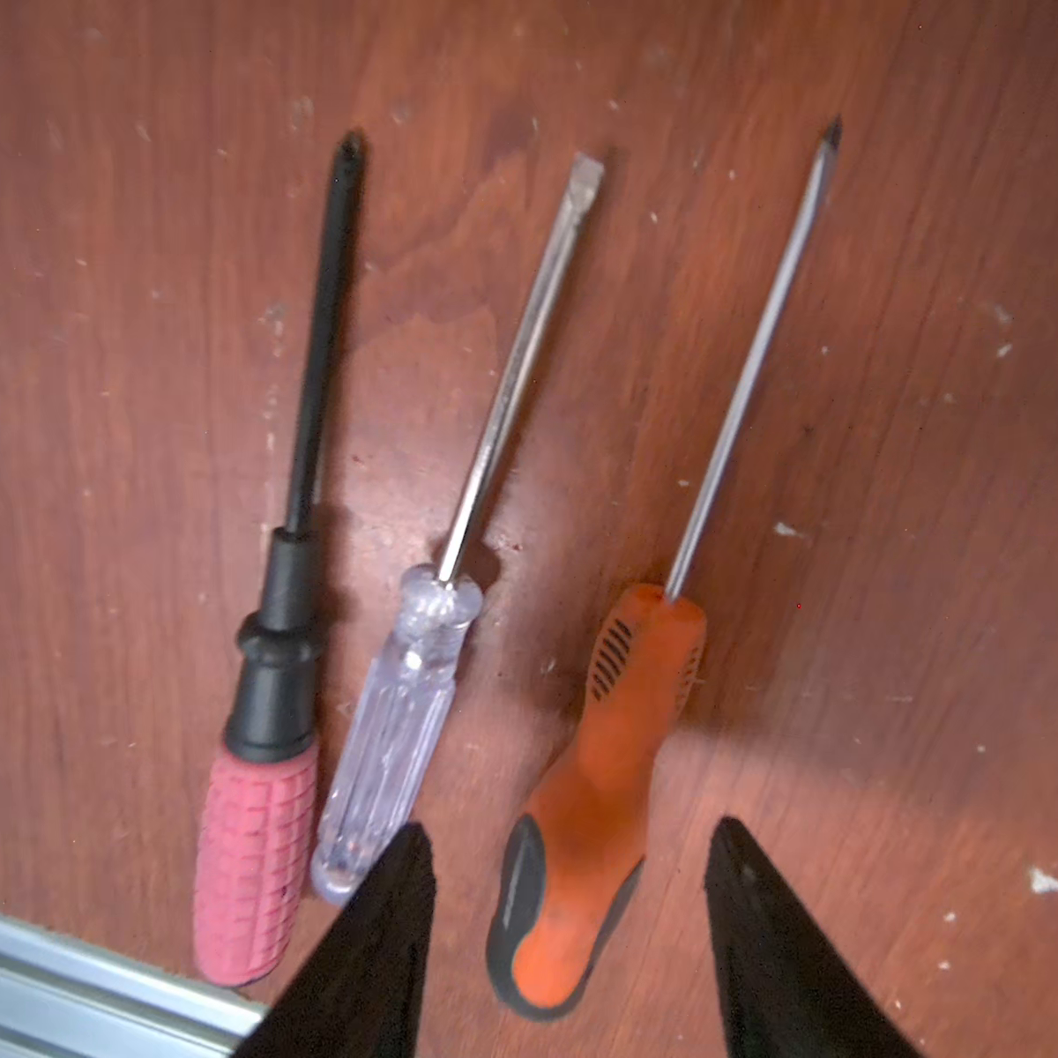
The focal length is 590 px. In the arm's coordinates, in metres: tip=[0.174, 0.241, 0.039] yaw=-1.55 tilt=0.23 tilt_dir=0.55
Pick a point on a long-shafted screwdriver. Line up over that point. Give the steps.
Long-shafted screwdriver: pixel (254, 831)
Spot straight below the gripper: (592, 814)
Error right in the picture ≈ -0.068 m
Error up in the picture ≈ -0.014 m
Picture right, in the arm's axes = (cos(yaw), sin(yaw)) = (cos(-1.55), sin(-1.55)) = (0.021, -1.000)
Picture up, in the arm's axes = (-sin(yaw), cos(yaw)) = (1.000, 0.021)
Move = error right * picture right + error up * picture up = -0.068 * (0.021, -1.000) + (-0.014) * (1.000, 0.021) = (-0.015, 0.068) m
Target = tip + move = (0.174, 0.241) + (-0.015, 0.068) = (0.159, 0.309) m
Length of the move = sqrt((-0.015)^2 + 0.068^2) = 0.070 m
Lined up before moving (within 0.02 m)? 0.070 >= 0.02, so no
